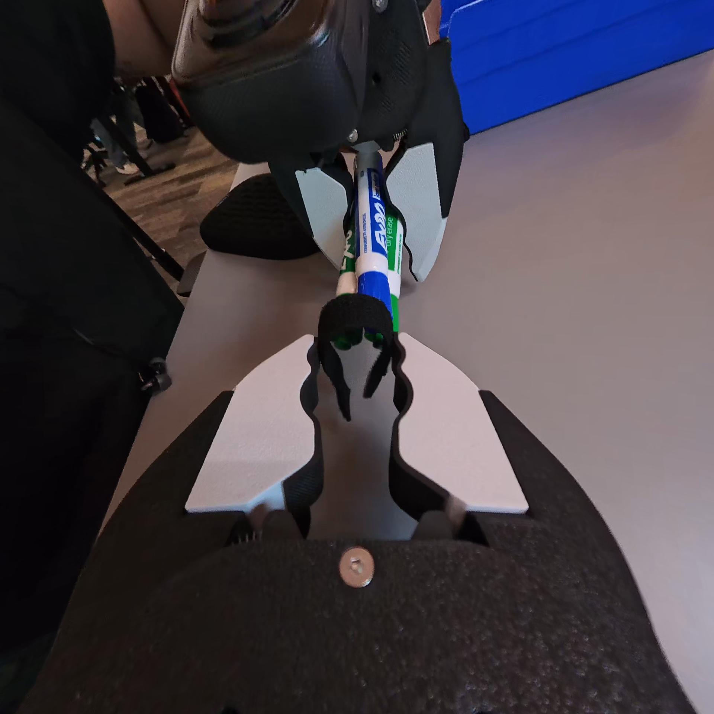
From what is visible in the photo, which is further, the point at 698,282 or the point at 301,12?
the point at 698,282

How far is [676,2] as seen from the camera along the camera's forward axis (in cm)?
26.0

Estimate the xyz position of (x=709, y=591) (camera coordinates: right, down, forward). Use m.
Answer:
(0.134, 0.089, 0.114)

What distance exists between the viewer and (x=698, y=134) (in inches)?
9.46

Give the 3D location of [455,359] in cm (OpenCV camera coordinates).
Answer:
(6.4, 0.2, 19.3)

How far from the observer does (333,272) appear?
10.63 inches

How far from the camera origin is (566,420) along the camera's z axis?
0.517 ft

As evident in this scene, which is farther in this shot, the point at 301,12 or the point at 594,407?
the point at 594,407

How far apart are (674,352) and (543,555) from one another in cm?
17.8

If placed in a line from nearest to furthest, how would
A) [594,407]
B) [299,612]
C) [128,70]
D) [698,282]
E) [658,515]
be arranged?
[299,612]
[658,515]
[594,407]
[698,282]
[128,70]

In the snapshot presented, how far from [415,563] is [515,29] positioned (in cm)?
39.9

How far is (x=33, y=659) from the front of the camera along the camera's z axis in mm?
209

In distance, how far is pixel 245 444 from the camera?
0.249 feet

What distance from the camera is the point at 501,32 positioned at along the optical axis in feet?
0.85

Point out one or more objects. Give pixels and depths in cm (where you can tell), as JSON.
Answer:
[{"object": "blue marker", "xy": [370, 239], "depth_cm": 15.3}, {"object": "grey table", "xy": [541, 309], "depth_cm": 19.6}, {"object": "black mesh chair seat", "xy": [247, 224]}, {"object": "blue bin", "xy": [579, 58], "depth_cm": 28.3}, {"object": "black hook-and-loop strap", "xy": [353, 311], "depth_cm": 12.0}]

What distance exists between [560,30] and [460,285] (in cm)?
25.8

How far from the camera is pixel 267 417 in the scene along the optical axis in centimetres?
8.4

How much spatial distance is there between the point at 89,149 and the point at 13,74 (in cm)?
397.4
